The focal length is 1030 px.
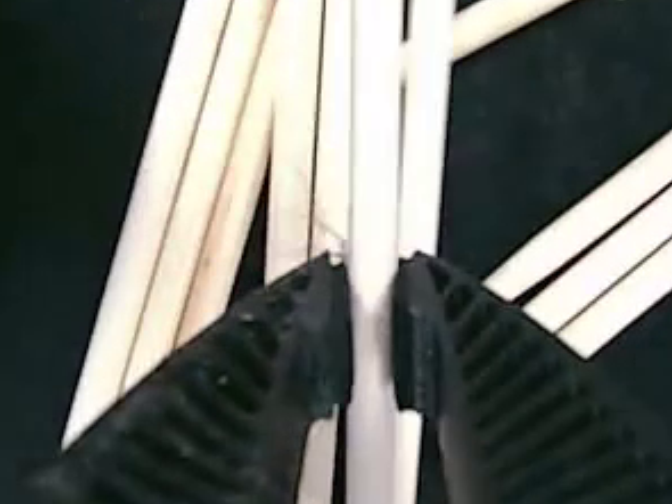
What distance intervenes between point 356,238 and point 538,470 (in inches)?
1.74

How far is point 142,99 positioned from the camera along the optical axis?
0.148 metres

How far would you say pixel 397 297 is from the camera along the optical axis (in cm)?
13.1

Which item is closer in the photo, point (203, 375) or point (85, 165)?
point (203, 375)

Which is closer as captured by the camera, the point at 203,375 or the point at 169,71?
the point at 203,375

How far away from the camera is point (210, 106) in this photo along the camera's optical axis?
14.0 centimetres

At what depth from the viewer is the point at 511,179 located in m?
0.147

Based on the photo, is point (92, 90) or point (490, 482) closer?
point (490, 482)

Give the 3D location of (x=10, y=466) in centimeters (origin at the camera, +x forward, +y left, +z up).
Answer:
(16.0, 4.7, -3.1)

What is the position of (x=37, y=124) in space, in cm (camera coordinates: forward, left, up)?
(14.9, 4.2, 1.8)

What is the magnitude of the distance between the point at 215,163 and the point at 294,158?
0.44 inches

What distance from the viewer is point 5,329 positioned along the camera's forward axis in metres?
0.156

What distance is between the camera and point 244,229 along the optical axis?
0.470 feet

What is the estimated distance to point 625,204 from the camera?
0.147m

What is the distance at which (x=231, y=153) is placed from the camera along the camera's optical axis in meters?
0.140

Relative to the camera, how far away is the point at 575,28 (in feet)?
0.466

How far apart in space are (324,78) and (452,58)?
0.022m

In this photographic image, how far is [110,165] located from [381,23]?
0.152 feet

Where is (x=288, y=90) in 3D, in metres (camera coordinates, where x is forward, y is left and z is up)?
(0.134, 0.006, 0.021)

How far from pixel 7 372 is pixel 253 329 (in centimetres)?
5.5
